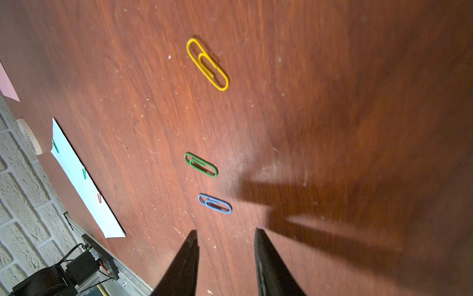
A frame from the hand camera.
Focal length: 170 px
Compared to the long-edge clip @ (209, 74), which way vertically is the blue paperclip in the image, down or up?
down
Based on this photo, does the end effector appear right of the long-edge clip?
Yes
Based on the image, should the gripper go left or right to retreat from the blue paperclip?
right
